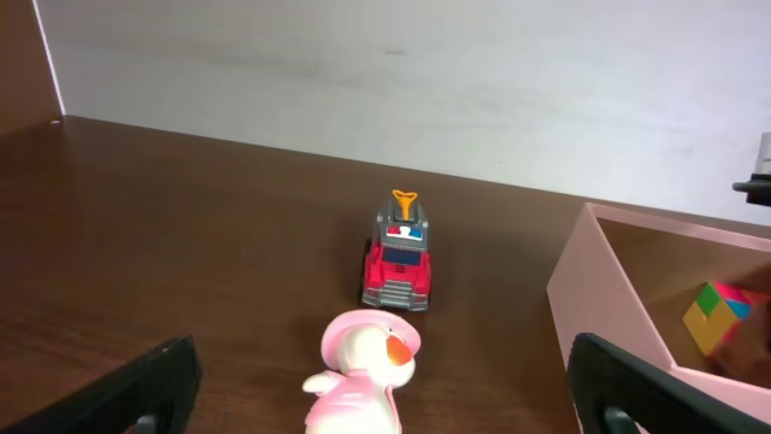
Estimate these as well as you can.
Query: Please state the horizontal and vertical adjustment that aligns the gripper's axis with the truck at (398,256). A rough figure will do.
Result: The in-plane displacement from the gripper axis to the truck at (398,256) amounts to 1 centimeter right and 10 centimeters down.
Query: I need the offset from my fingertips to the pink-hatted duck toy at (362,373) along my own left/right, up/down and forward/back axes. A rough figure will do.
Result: 1 centimeter to the left, 11 centimeters down, 10 centimeters forward.
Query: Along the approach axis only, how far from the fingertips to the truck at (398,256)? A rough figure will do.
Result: 20 centimeters.
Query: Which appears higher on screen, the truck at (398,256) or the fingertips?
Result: The truck at (398,256) is higher in the picture.
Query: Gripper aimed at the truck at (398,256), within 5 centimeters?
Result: No.
